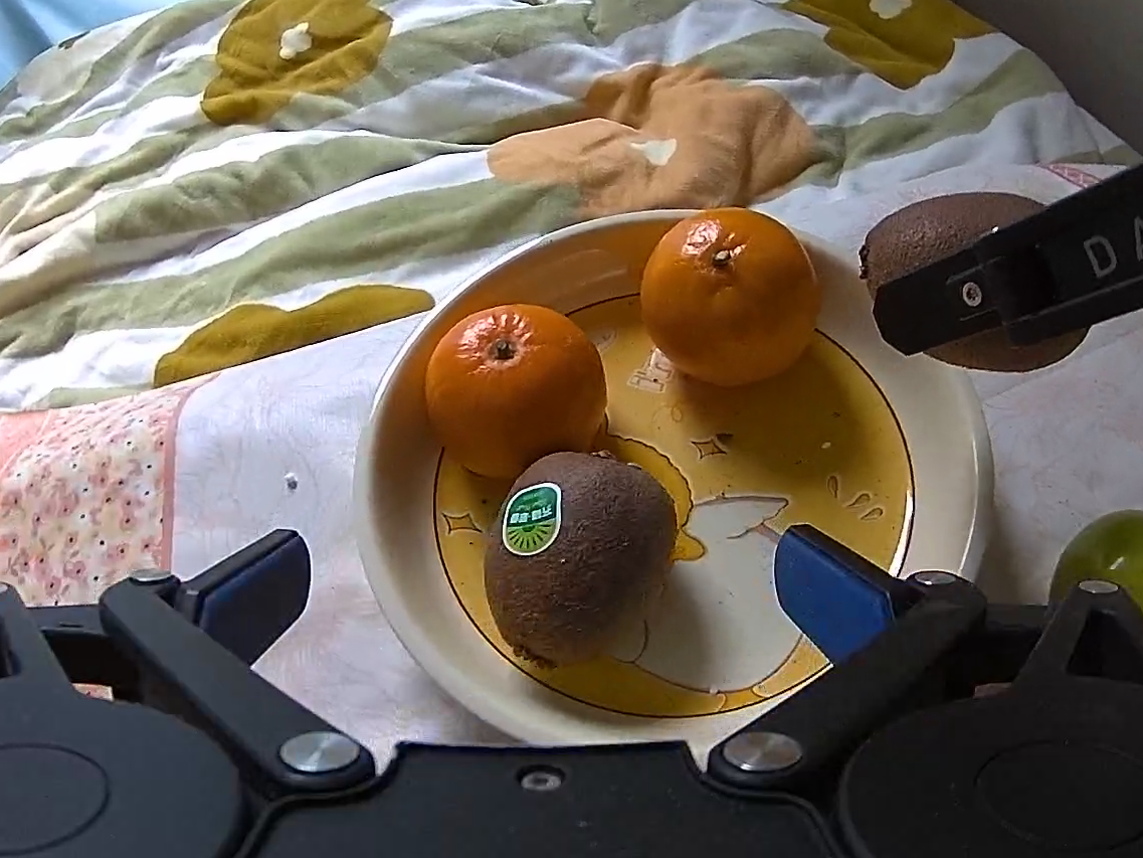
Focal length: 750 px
Prompt: If you tore the picture into two strips with a vertical tear separating the green sticker at (533, 514) from the orange fruit at (729, 283), which strip would the orange fruit at (729, 283) be on, the left or right strip? Format: JSON
Response: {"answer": "right"}

Prompt: Which edge of the image, left or right, should be trimmed inward to remove the orange fruit at (729, 283) while keeping the green sticker at (533, 514)? Format: JSON
Response: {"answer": "right"}

